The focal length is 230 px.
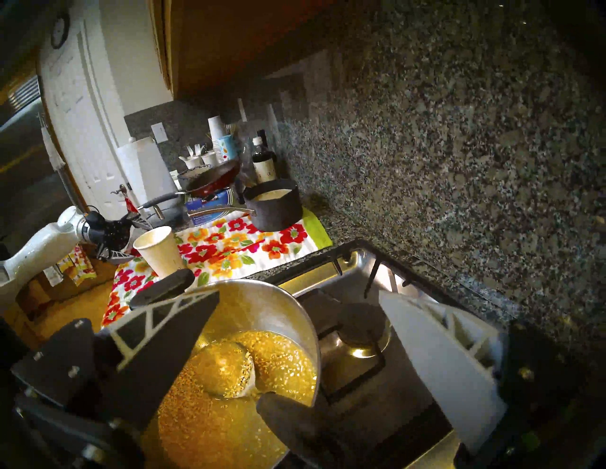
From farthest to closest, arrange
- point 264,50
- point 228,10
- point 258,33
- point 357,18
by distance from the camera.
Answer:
point 264,50, point 258,33, point 357,18, point 228,10

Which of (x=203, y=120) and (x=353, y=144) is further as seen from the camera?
(x=203, y=120)

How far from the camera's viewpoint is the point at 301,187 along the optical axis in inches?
31.66

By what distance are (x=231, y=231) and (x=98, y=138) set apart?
1471mm

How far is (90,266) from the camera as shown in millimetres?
1911

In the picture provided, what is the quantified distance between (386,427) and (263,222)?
1.593 ft

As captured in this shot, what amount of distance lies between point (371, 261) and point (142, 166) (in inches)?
33.14

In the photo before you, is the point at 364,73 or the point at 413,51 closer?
the point at 413,51

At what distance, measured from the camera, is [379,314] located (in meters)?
0.323

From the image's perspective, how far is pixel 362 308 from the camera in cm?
33.6

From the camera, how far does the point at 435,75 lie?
0.847ft

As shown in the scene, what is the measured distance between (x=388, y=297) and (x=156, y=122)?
5.332ft

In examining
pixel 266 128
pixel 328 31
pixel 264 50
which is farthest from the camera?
pixel 266 128

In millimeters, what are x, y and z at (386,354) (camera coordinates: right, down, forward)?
(109, 150, 269)

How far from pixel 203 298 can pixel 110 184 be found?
199.9cm

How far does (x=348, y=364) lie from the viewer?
266 millimetres

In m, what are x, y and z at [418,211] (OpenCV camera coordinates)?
(0.205, -0.037, 0.383)

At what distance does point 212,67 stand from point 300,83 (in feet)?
1.249

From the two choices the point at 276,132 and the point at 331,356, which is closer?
the point at 331,356

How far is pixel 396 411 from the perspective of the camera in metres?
0.209

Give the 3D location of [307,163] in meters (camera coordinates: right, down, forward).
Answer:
(0.026, -0.210, 0.696)

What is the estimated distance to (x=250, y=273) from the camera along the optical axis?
47.6 centimetres

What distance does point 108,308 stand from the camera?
1.476 feet
